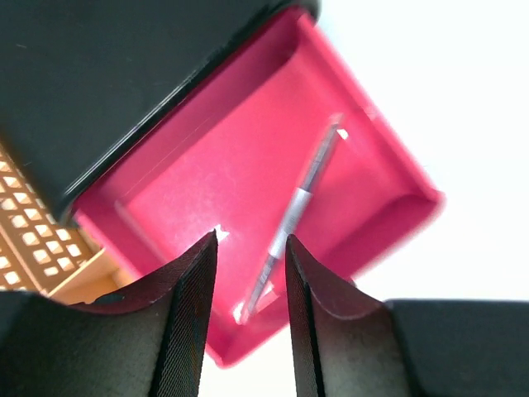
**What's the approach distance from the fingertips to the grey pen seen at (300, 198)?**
5.3 centimeters.

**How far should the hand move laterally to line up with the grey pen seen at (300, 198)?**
Right: 2.9 centimeters.

